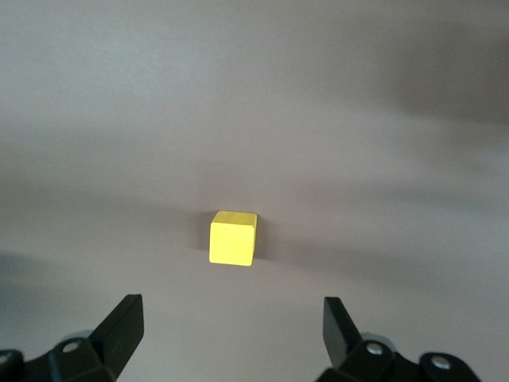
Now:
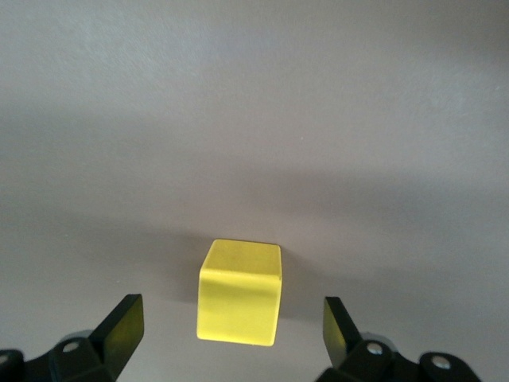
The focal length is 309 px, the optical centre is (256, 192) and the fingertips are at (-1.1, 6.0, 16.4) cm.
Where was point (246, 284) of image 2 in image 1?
[236, 230]
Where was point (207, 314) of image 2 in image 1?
[215, 247]
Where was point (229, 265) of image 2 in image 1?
[226, 221]
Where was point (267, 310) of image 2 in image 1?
[247, 244]
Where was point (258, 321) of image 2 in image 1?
[243, 250]
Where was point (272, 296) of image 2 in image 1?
[249, 236]
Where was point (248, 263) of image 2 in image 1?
[237, 220]
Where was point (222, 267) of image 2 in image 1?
[222, 222]
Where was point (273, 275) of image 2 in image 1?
[250, 225]
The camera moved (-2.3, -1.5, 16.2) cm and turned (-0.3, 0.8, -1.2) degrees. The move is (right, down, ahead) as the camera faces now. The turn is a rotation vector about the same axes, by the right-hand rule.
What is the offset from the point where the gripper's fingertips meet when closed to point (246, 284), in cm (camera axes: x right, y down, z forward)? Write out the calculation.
In image 1: (236, 230)
Lens distortion: small
Corrected for the turn = (236, 230) rotated by (0.3, -0.8, 1.2) degrees = (231, 228)
Parallax in y = 228 - 284 = -56 px
Pixels from centre = 228 - 192 = 36 px
Depth = (focal length * move down - pixels from centre * move ahead) / parallax = (309 * (-1.5) - 36 * 16.2) / (-56) = (-463.5 - 583.2) / (-56) = -1046.7 / (-56) = 18.7 cm
Right of the camera = (x - centre x) * depth / focal length = (246 - 256) * 18.7 / 309 = -0.6 cm
Down from the camera = (y - centre y) * depth / focal length = (284 - 192) * 18.7 / 309 = 5.6 cm
From the fingertips = (right, down, depth) - fingertips = (-0.6, 5.6, 18.7) - (-1.1, 6.0, 16.4) = (0.5, -0.4, 2.3) cm
Would closing now pinch that exact spot? no
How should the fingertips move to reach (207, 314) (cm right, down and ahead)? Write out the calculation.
In image 1: (215, 247)
Lens distortion: small
Corrected for the turn = (215, 247) rotated by (0.3, -0.8, 1.2) degrees = (210, 245)
Parallax in y = 245 - 314 = -69 px
Pixels from centre = 245 - 192 = 53 px
Depth = (focal length * move down - pixels from centre * move ahead) / parallax = (309 * (-1.5) - 53 * 16.2) / (-69) = (-463.5 - 858.6) / (-69) = -1322.1 / (-69) = 19.2 cm
Right of the camera = (x - centre x) * depth / focal length = (207 - 256) * 19.2 / 309 = -3.0 cm
Down from the camera = (y - centre y) * depth / focal length = (314 - 192) * 19.2 / 309 = 7.6 cm
From the fingertips = (right, down, depth) - fingertips = (-3.0, 7.6, 19.2) - (-1.1, 6.0, 16.4) = (-1.9, 1.6, 2.8) cm
Would closing now pinch that exact spot? no
